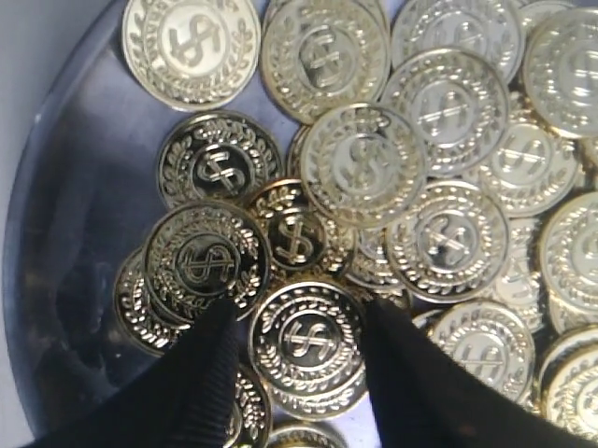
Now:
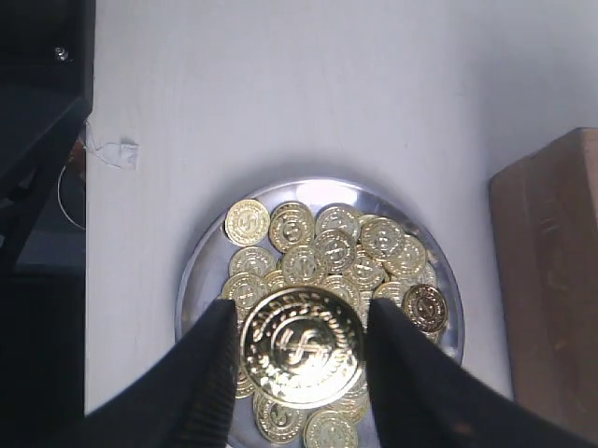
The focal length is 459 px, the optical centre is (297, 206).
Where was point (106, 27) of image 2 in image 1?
out of view
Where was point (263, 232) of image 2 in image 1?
[246, 72]
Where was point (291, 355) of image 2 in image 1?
moved
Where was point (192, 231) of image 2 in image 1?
[42, 66]
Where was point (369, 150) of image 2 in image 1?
out of view
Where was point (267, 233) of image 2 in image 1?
[258, 75]
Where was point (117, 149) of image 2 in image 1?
out of view
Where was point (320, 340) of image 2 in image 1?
moved
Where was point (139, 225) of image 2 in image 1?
out of view
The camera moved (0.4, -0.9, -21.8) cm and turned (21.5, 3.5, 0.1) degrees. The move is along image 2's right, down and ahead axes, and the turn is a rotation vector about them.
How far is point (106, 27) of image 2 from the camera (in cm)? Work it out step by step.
Match in image 1: out of view, so can't triangulate
Depth ~ 37.1 cm
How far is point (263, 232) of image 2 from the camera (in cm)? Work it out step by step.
Match in image 1: (246, 72)
Lens distortion: small
Without the rotation = (246, 72) rotated by (-21.5, -3.5, -0.1) degrees = (219, 248)
Shift in x = 219 - 263 = -44 px
Pixels from centre = 219 - 297 = -78 px
Depth = (focal length * move right - pixels from centre * move ahead) / shift = (459 * 0.4 - (-78) * (-21.8)) / (-44) = (183.6 - 1700.4) / (-44) = -1516.8 / (-44) = 34.5 cm
